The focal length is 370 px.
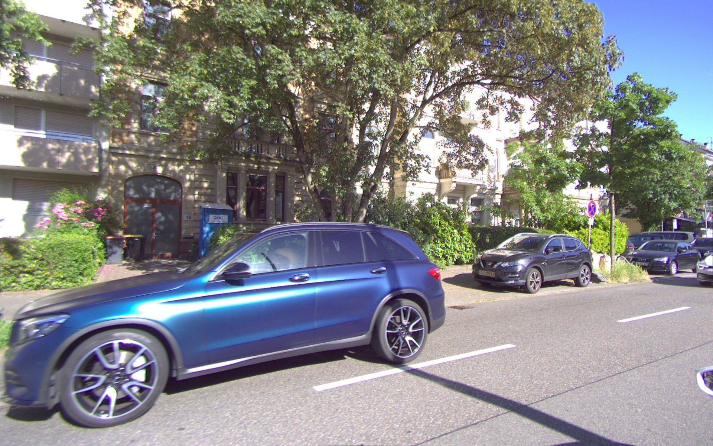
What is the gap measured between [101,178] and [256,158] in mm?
6401

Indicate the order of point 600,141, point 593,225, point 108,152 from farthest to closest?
point 593,225
point 108,152
point 600,141

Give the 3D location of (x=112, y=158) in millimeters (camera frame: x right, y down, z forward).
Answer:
(-10558, -2773, 15630)

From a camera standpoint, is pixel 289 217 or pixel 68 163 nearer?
pixel 68 163

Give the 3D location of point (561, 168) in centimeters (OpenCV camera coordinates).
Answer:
(715, -195, 1291)

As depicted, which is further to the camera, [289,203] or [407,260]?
[289,203]

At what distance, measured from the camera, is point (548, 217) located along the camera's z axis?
71.3 ft

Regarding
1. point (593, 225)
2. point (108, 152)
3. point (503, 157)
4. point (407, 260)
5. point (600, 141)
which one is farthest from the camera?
point (503, 157)

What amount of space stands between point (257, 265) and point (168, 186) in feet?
51.3

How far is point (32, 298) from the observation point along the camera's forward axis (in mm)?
7875

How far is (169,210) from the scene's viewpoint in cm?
1699

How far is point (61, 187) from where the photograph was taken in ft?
49.0

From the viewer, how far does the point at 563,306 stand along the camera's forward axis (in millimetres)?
7843

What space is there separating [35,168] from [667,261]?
1018 inches

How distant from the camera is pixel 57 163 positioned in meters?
13.5

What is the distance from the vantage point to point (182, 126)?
10.3m

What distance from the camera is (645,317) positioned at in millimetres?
6608

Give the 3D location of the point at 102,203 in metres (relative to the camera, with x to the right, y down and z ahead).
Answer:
(-9.41, -0.78, 13.39)

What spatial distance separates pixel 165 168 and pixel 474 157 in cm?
1346

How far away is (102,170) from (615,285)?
64.7 ft

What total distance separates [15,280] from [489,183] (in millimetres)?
24389

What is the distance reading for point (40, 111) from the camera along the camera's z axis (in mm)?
14566

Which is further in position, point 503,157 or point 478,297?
point 503,157
